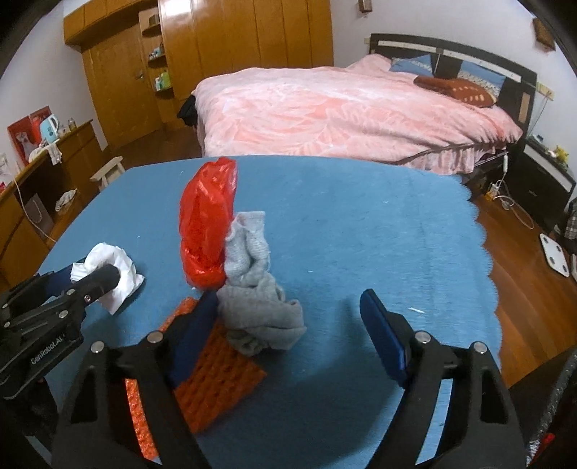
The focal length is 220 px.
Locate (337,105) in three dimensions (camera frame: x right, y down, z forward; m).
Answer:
(0.111, -0.305, 0.441)

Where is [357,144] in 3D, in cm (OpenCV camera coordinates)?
(14.5, -19.9, 43.1)

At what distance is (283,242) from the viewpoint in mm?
179

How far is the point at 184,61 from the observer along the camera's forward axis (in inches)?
69.85

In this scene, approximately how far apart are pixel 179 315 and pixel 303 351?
7.4cm

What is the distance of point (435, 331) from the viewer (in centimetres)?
11.3

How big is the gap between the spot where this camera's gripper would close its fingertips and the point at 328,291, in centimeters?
2.9

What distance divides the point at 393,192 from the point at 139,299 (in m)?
0.264

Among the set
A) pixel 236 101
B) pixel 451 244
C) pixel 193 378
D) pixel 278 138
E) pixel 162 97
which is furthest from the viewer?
pixel 162 97

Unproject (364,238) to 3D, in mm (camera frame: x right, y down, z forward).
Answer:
(61, 1, 175)

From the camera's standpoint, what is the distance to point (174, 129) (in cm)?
243.1

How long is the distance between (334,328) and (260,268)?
6.1 cm

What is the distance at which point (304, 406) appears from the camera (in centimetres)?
9.4

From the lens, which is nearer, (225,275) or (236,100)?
(225,275)

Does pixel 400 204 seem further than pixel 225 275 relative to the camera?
Yes

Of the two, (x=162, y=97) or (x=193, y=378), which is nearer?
(x=193, y=378)

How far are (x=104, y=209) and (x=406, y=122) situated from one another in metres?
0.687

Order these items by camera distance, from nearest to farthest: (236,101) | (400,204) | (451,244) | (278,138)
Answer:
(451,244) < (400,204) < (278,138) < (236,101)

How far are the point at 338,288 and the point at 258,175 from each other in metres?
0.172

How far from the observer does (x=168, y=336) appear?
0.069 metres

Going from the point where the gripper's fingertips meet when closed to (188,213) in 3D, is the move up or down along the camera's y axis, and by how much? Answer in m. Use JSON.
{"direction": "up", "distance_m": 0.048}

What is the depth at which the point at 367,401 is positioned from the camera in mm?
91

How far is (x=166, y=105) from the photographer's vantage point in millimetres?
2188

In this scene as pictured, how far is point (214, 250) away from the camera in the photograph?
106mm

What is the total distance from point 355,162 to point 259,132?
0.216 meters

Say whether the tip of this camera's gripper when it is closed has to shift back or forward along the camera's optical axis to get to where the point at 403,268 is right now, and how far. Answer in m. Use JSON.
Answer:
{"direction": "forward", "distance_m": 0.021}

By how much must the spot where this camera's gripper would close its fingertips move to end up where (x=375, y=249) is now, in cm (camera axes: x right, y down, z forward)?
(6.7, -2.7, 3.6)
